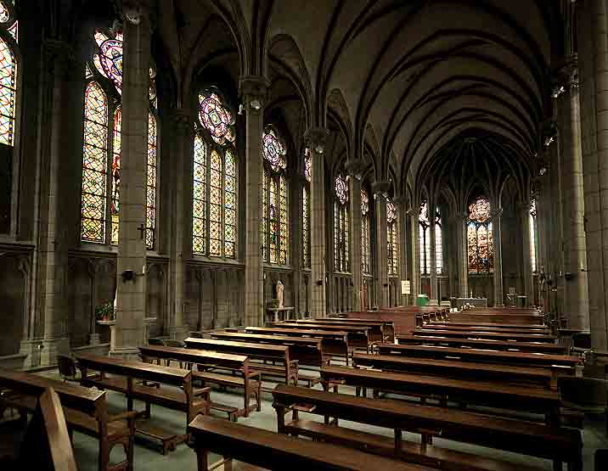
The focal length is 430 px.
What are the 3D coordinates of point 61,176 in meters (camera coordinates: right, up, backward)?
(-6.83, 1.67, -12.00)

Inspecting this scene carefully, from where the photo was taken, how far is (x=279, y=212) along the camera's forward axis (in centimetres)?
2364

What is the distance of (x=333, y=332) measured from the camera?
32.0 ft

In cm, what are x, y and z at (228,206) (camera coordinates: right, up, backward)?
(-351, 135, -1991)

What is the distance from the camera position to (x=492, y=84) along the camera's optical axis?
83.5 ft

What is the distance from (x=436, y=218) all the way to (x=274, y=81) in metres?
27.6

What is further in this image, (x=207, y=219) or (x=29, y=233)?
(x=207, y=219)

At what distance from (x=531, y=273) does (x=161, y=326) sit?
110 feet

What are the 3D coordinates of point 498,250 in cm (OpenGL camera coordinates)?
(1834, -144, -4009)

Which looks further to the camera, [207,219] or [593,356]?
[207,219]

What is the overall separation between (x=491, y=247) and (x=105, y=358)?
4394 cm

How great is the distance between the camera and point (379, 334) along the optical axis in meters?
11.6

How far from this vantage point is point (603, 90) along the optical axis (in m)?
7.73

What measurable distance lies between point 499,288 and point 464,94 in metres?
19.9

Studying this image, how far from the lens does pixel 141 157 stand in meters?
9.66

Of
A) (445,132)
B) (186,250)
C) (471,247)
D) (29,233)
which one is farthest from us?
(471,247)

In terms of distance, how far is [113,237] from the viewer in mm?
13992

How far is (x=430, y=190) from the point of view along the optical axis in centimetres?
4156

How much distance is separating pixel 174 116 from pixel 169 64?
6.72ft

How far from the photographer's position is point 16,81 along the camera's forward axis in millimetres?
11750

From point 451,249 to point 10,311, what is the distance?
40.3 meters

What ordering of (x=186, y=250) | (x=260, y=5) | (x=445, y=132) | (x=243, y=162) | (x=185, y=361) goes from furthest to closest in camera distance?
(x=445, y=132)
(x=243, y=162)
(x=186, y=250)
(x=260, y=5)
(x=185, y=361)
